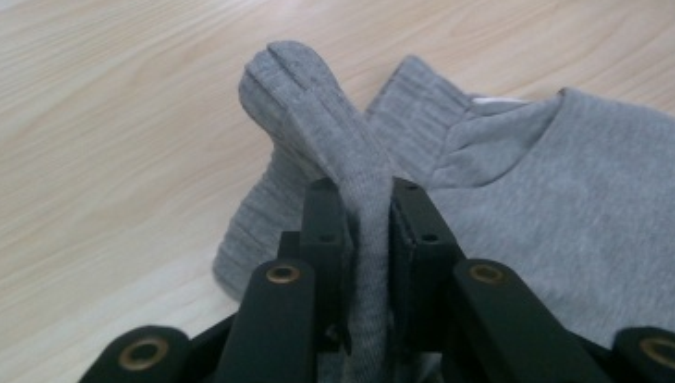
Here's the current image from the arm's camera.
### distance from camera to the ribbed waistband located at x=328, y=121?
11.3cm from the camera.

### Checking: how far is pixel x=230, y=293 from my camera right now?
Roughly 18.3cm.

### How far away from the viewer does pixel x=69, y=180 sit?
It's about 20.8cm away.

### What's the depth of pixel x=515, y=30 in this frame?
Its depth is about 25.8cm.

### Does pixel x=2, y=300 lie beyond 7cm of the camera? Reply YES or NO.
YES

